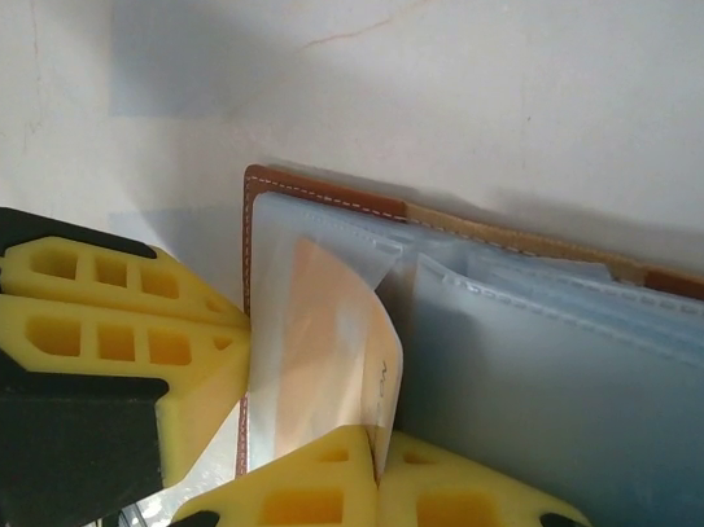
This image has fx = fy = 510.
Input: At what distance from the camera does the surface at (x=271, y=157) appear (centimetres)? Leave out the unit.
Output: 13.0
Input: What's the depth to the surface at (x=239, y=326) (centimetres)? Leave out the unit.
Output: 13.7
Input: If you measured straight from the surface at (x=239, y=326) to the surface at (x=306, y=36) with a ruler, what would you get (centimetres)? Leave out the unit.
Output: 7.4
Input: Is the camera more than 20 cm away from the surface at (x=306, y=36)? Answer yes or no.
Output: No.
